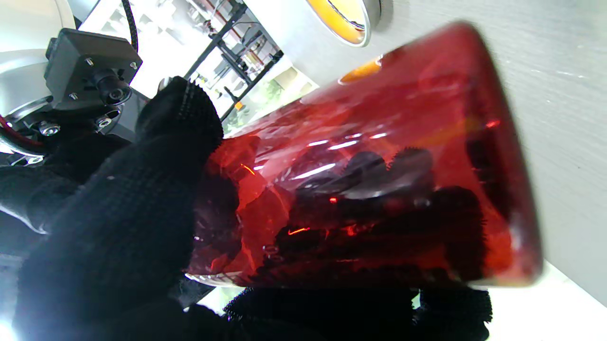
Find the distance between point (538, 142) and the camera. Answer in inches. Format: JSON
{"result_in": 7.5}
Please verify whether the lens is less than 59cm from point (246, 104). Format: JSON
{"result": false}
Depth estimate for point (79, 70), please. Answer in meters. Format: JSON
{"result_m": 0.136}
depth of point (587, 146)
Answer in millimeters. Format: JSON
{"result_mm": 157}
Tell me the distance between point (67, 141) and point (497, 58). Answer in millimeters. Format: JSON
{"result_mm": 283}
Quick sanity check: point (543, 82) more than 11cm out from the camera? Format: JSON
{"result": true}
